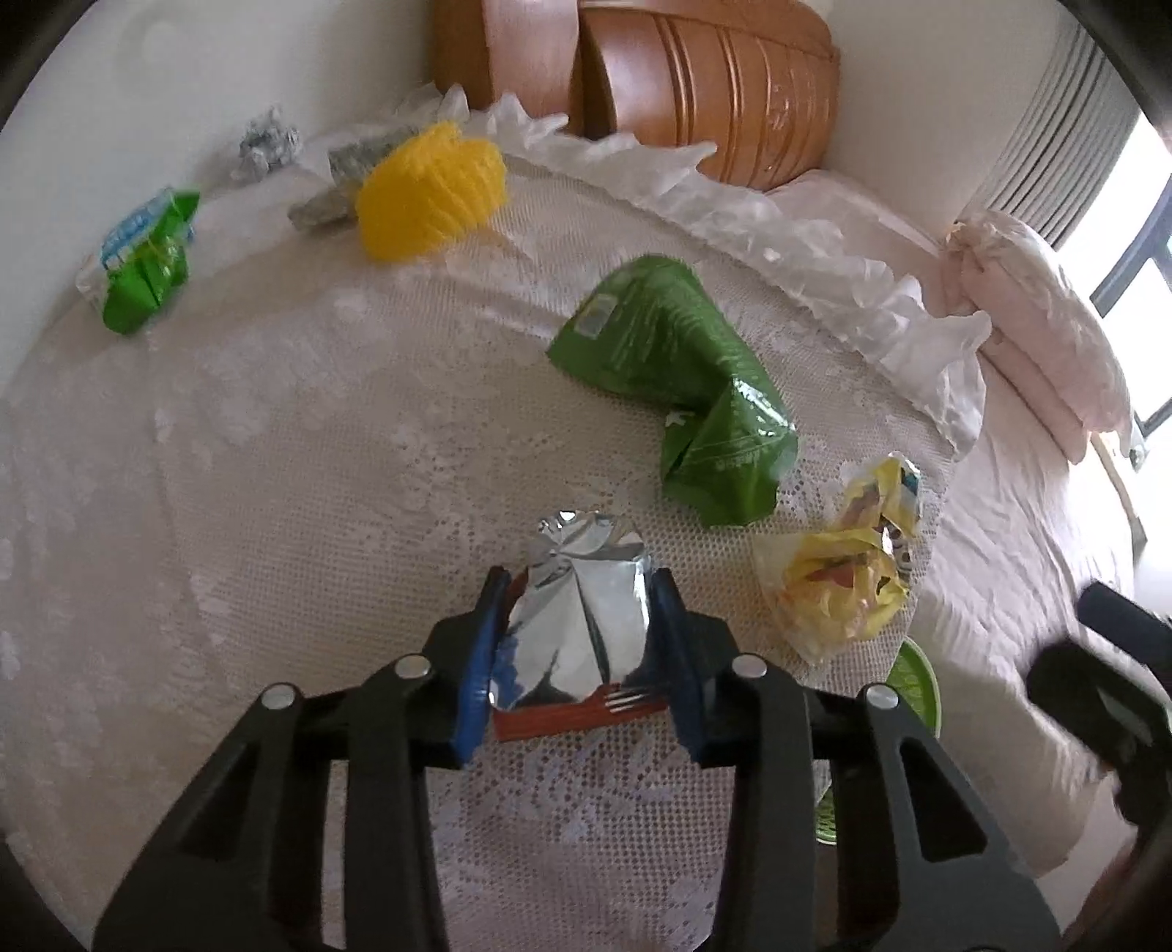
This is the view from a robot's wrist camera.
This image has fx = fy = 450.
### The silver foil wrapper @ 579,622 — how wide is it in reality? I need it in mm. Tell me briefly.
33 mm

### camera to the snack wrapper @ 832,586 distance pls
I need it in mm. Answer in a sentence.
That's 121 mm.

